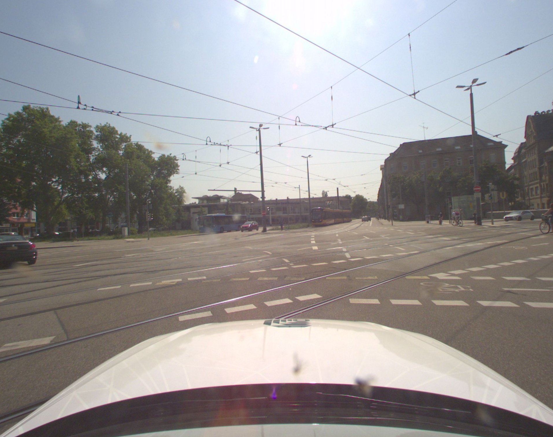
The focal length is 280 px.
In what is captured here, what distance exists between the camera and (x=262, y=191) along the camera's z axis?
37084 millimetres

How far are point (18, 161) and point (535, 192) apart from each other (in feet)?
377

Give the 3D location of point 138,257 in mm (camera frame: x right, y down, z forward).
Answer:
(-6619, 1841, 13799)

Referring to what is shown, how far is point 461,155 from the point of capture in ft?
210

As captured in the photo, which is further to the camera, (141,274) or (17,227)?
(17,227)

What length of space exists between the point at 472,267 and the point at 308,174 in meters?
51.8

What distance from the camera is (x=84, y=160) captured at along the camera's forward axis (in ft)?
144

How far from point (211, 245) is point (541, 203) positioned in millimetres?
92286

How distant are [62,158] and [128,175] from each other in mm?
10483

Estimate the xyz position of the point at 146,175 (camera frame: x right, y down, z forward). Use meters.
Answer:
(-23.47, -7.73, 51.44)

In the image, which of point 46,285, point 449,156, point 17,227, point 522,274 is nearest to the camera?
point 522,274

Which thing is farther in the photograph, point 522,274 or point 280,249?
point 280,249

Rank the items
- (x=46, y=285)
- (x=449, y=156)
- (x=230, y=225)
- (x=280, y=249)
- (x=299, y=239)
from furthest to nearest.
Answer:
(x=449, y=156) → (x=230, y=225) → (x=299, y=239) → (x=280, y=249) → (x=46, y=285)

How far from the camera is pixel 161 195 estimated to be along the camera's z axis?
55.8 metres

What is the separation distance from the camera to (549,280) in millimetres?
5791

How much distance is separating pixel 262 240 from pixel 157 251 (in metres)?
7.50

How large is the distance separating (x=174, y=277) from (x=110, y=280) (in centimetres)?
182

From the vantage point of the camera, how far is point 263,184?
121 ft

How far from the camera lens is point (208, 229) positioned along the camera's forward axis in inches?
1692

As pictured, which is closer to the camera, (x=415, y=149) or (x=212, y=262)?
(x=212, y=262)

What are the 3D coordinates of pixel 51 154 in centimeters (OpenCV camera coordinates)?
(-3015, -851, 3825)

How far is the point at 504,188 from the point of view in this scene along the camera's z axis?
2107 inches

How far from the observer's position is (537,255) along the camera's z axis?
868cm
